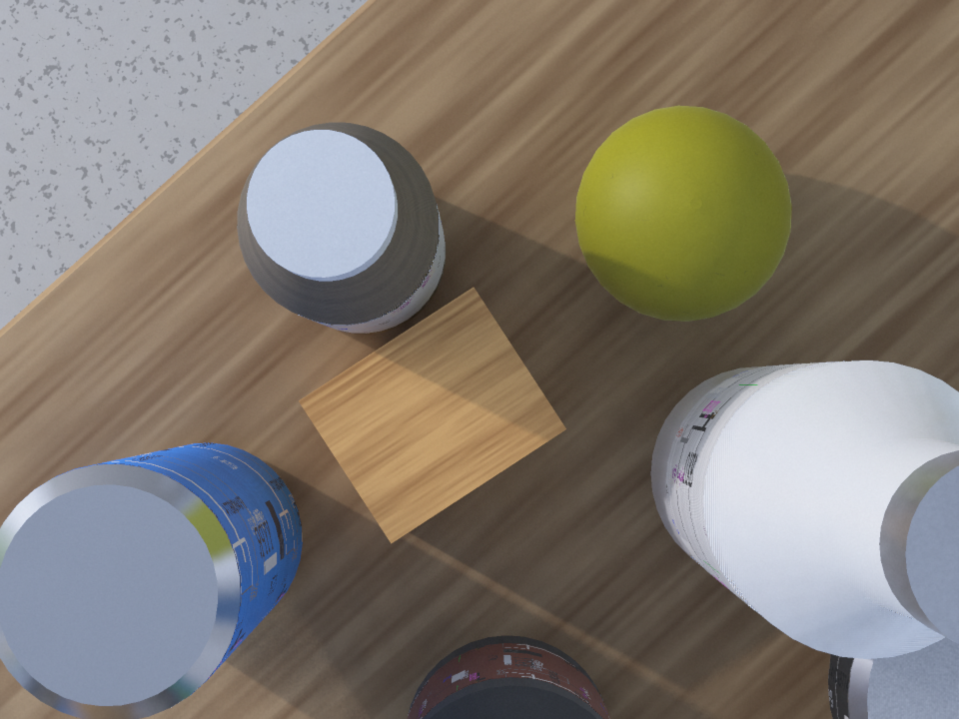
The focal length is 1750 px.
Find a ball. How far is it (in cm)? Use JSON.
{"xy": [683, 214], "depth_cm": 43.4}
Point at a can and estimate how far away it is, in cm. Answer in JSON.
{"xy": [142, 576], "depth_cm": 35.5}
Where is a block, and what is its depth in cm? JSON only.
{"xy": [432, 414], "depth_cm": 44.1}
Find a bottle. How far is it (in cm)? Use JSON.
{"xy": [343, 229], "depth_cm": 35.4}
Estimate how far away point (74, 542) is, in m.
0.35
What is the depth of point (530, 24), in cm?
49.1
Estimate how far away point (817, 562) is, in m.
0.32
